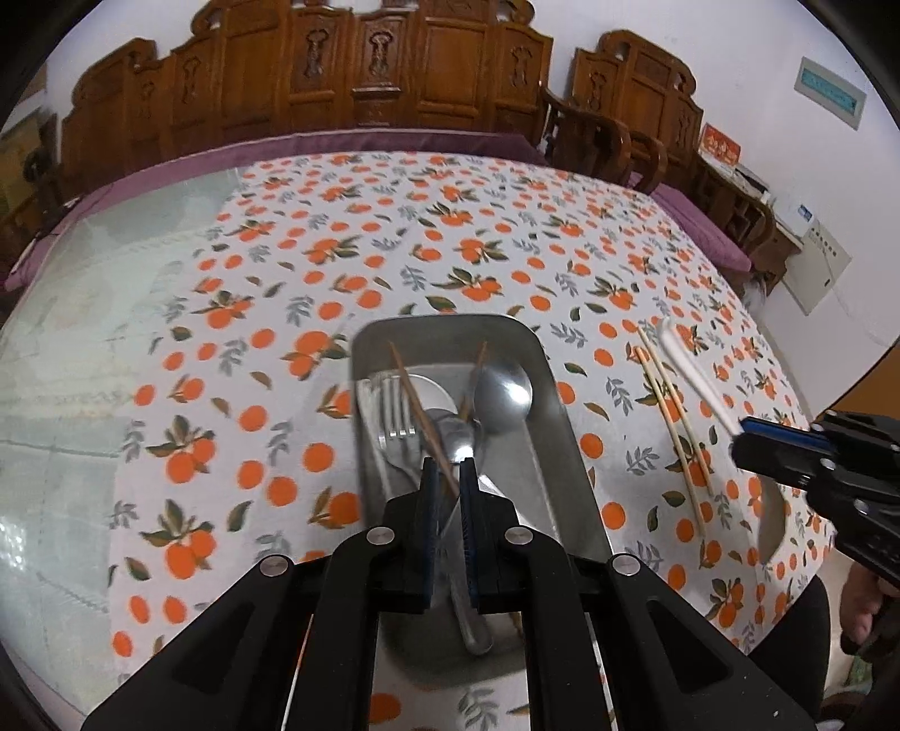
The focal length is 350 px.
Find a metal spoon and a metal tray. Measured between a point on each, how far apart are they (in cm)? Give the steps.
Metal spoon: pixel (501, 399), depth ≈ 23.2 cm
Metal tray: pixel (548, 486), depth ≈ 22.2 cm
Difference in the image plane ≈ 6.7 cm
Depth difference = 23.2 - 22.2 = 1.0 cm
Total distance = √(difference in the image plane² + depth difference²) = √(6.7² + 1.0²) = 6.8 cm
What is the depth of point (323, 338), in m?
0.27
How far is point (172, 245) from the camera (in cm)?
31.9
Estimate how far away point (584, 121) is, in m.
0.69
